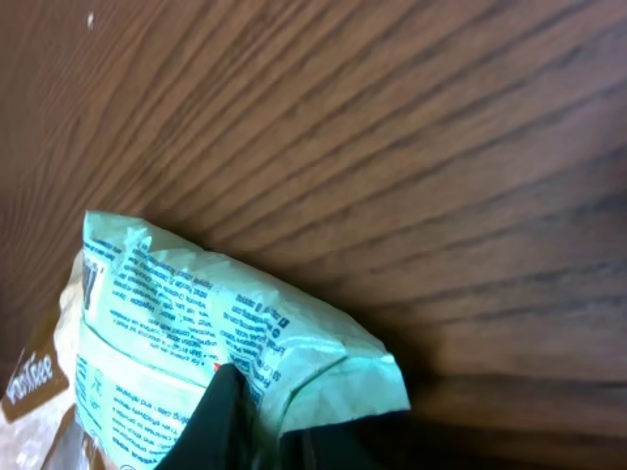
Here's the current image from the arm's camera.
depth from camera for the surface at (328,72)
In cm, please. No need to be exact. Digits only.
10
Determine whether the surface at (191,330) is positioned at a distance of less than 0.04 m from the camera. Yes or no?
No.
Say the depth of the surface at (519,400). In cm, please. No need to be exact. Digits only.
7
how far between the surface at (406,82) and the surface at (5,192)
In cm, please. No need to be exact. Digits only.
35
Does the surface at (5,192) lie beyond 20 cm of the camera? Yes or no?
Yes.
